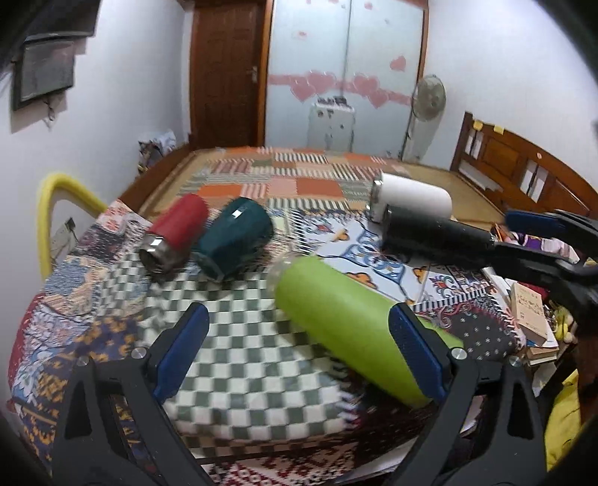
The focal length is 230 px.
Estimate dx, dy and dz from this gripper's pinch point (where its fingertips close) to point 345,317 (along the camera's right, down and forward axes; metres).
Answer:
(0.036, 0.024, 0.036)

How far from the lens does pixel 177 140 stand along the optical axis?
2.237m

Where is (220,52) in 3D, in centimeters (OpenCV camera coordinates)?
(-89.9, -213.9, 183.6)

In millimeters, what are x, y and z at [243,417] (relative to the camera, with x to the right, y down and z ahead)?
(-44, 137, 136)

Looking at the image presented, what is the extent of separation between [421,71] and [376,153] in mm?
1085

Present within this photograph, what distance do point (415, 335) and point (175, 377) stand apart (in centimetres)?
10.0

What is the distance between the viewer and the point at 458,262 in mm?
291

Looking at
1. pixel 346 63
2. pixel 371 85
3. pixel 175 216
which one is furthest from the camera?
pixel 371 85

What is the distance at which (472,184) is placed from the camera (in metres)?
1.291

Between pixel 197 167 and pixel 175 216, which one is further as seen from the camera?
pixel 197 167

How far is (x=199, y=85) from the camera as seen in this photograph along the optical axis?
2.052 m

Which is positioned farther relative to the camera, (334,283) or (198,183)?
(198,183)

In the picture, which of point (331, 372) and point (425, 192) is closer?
point (331, 372)

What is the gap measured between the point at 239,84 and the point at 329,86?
1.092 meters

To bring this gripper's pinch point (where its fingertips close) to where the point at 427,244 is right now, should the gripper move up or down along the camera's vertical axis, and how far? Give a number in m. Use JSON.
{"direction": "up", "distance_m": 0.030}

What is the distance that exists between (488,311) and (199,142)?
3.050m

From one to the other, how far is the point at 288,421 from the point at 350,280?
130mm

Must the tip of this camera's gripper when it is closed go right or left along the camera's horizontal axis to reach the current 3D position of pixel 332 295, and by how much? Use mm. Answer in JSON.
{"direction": "right", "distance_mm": 27}

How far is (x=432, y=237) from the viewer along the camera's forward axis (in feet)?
0.918

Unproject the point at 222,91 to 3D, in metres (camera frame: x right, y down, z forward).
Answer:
(-0.898, -1.736, 2.151)

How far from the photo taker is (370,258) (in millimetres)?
305

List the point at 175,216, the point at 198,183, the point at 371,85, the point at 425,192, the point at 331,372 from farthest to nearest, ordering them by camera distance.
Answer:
the point at 371,85
the point at 198,183
the point at 425,192
the point at 175,216
the point at 331,372

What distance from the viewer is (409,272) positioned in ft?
0.937

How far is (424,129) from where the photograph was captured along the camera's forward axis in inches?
72.46

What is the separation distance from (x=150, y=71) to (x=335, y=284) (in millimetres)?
2311

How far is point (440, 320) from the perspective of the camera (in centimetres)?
21.9

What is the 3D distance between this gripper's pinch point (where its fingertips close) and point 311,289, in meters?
0.055
